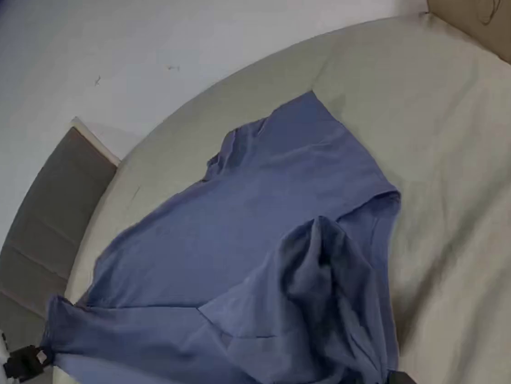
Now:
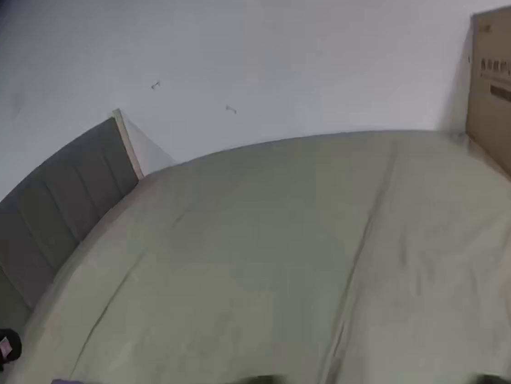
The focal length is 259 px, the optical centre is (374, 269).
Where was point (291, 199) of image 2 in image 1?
[221, 129]
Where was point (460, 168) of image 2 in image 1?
[411, 43]
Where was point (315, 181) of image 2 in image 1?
[247, 102]
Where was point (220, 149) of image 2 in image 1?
[178, 107]
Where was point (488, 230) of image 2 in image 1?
[429, 96]
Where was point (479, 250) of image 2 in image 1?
[410, 120]
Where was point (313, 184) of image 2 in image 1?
[244, 106]
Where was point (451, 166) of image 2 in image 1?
[400, 43]
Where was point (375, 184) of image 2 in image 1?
[304, 83]
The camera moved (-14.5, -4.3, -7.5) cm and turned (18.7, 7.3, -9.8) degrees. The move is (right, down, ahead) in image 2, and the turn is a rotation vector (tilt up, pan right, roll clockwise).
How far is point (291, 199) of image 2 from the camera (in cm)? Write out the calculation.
Same point in image 1: (221, 129)
Lens distortion: too large to triangulate
Estimated depth ≈ 53.0 cm
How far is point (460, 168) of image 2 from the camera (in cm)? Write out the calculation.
Same point in image 1: (411, 43)
Lens distortion: too large to triangulate
Estimated depth ≈ 63.9 cm
